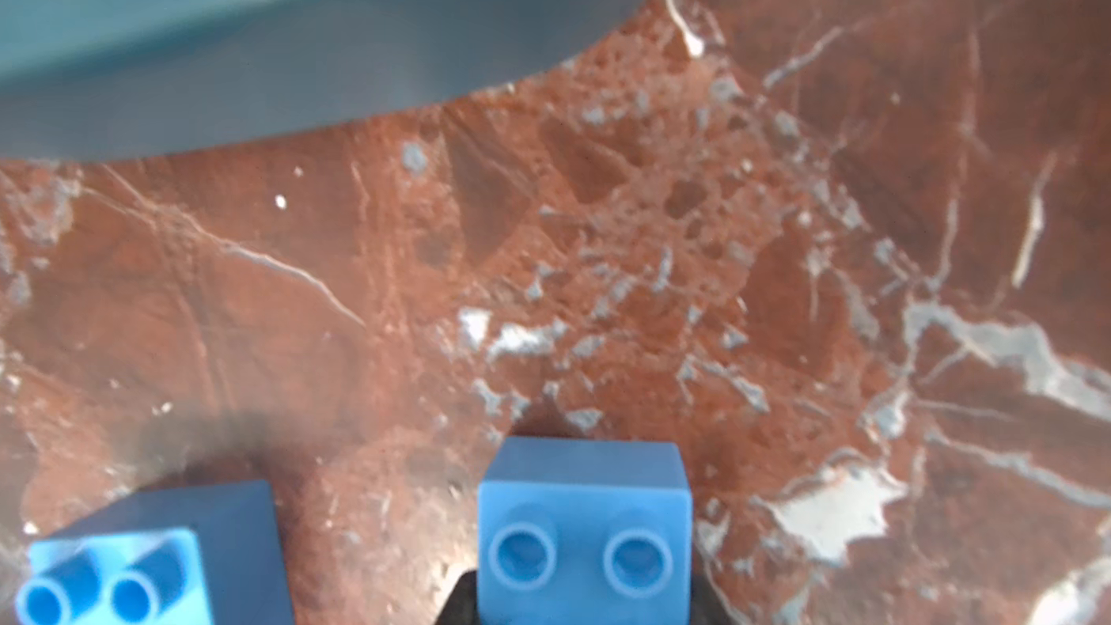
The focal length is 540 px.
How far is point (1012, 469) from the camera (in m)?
0.09
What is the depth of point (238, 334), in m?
0.10
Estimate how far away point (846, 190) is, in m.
0.09
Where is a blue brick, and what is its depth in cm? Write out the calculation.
Location: (586, 509)
Opposite edges: (478, 600), (688, 603)
Apparent size = sqrt((688 - 478)**2 + (603 - 600)**2) = 210 px
Physical size ~ 3.1 cm
Depth = focal length * physical size / apparent size = 540 * 3.1 / 210 = 8.0 cm
